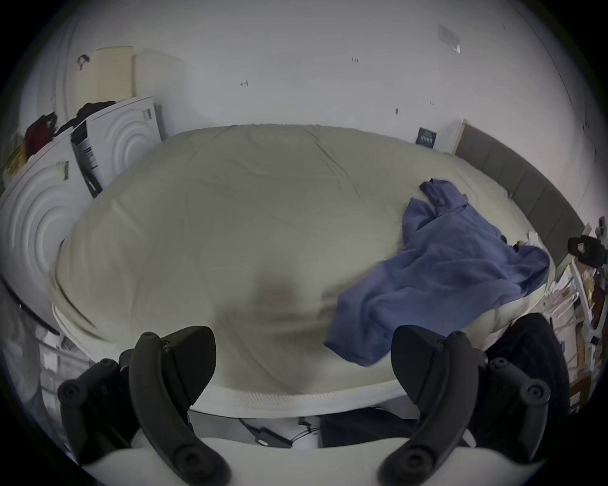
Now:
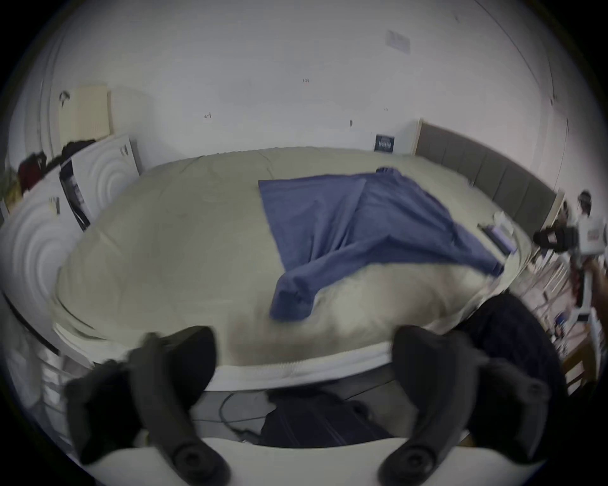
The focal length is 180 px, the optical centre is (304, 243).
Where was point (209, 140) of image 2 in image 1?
[243, 110]
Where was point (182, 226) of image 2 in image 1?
[224, 200]
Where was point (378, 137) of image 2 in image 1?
[421, 130]
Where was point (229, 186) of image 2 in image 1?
[278, 159]
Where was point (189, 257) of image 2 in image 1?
[240, 243]
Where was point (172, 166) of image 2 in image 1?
[201, 133]
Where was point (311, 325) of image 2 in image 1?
hidden
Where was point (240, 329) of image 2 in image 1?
[327, 352]
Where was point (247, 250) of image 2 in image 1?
[323, 243]
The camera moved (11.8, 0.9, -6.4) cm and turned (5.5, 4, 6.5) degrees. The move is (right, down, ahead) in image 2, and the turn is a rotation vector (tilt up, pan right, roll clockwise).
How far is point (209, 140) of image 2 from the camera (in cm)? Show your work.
Same point in image 1: (243, 110)
Lens distortion: too large to triangulate
Depth by eye ≈ 97.8 cm
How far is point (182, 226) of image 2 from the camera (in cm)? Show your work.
Same point in image 1: (224, 200)
Lens distortion: too large to triangulate
Depth by eye ≈ 38.3 cm
